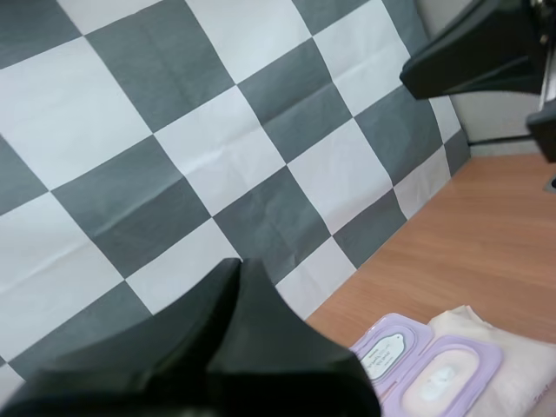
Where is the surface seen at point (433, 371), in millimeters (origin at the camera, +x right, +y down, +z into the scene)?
(136, 150, 306)

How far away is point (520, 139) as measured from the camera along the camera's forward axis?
0.679 metres

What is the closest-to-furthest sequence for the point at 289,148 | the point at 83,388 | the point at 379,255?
the point at 83,388
the point at 289,148
the point at 379,255

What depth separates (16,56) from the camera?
1.364 feet

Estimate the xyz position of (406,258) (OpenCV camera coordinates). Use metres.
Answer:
(0.209, 0.088, 0.578)

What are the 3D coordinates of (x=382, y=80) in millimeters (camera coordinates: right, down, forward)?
(187, -241, 638)

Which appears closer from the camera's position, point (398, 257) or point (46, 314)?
point (46, 314)

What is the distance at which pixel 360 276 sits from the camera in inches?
23.46

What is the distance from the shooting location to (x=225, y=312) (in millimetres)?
94

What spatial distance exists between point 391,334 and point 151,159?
15.44 inches

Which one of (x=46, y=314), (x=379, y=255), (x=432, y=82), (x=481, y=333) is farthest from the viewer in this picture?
(x=379, y=255)

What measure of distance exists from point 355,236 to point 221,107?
0.327 meters

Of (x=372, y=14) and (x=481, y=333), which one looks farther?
(x=372, y=14)

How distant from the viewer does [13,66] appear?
16.33 inches

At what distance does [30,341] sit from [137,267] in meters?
0.150

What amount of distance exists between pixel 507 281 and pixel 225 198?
1.353 feet

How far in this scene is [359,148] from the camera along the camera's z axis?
0.622m

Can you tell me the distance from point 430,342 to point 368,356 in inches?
2.52

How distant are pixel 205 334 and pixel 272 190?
49.8cm

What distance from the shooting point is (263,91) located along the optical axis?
0.559 meters

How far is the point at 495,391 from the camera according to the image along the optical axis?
27.0cm

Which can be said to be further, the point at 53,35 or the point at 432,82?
the point at 53,35

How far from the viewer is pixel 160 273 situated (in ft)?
1.616
